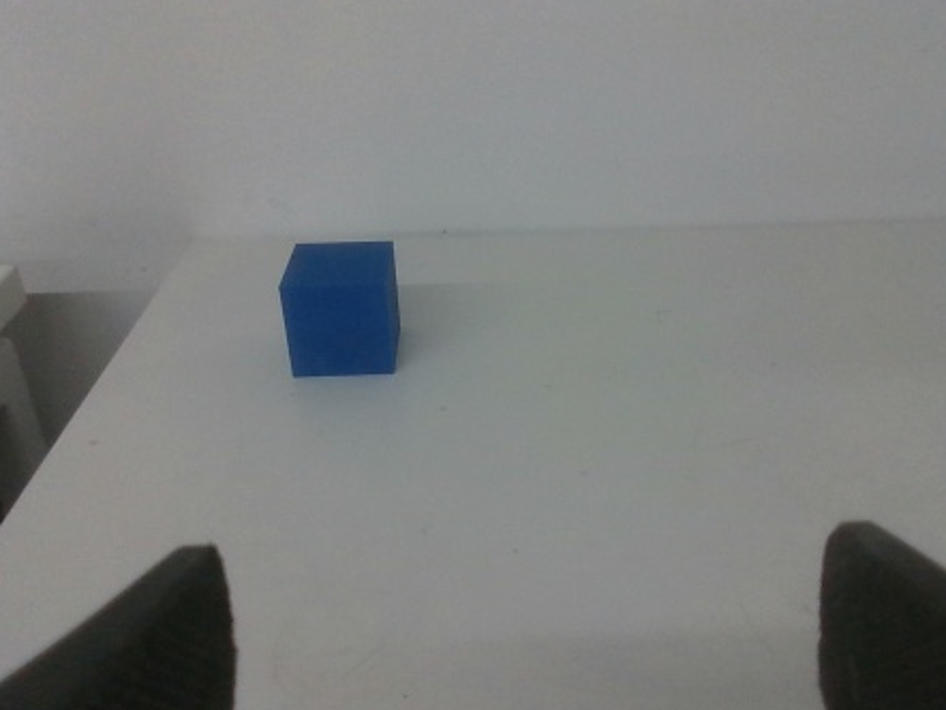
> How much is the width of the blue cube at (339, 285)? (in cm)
Approximately 5.5 centimeters.
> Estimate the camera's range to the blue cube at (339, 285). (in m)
Approximately 0.466 meters.
